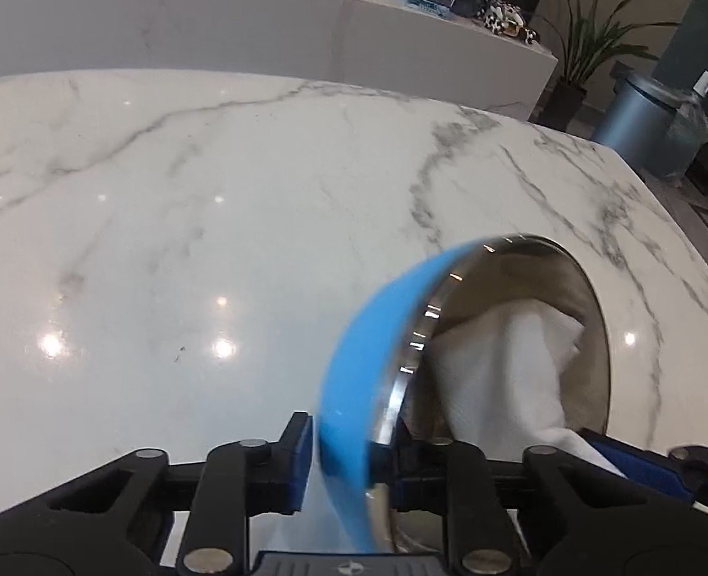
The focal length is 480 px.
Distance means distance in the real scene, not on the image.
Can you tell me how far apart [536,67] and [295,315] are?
155.7 cm

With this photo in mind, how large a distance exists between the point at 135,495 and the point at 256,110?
362 millimetres

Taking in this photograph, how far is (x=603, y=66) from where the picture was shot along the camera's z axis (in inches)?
67.74

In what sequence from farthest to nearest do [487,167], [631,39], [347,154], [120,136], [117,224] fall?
[631,39], [487,167], [347,154], [120,136], [117,224]

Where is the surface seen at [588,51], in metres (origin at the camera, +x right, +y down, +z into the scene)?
(0.858, -0.876, 1.438)

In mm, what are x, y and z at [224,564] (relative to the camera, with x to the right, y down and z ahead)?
(-18, 38, 56)

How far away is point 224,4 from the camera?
43.25 inches

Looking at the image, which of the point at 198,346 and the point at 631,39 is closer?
the point at 198,346

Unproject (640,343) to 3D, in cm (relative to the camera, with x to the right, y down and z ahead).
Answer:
(22.2, 4.0, 31.8)

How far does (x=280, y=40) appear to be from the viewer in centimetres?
121.8

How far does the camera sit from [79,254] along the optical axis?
232 millimetres

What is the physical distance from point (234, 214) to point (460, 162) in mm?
221

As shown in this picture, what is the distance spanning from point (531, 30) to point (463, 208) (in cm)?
145.3

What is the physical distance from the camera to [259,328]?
234 millimetres

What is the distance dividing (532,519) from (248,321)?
7.07 inches

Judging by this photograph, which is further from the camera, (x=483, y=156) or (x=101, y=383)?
(x=483, y=156)

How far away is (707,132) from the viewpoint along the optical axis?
5.302 ft

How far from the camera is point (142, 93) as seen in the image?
35.8 centimetres

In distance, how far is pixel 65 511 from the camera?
62mm

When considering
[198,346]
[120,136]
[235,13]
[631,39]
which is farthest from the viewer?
[631,39]

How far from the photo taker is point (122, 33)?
106.7 centimetres

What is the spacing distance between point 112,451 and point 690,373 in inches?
15.86

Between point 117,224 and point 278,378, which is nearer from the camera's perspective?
point 278,378
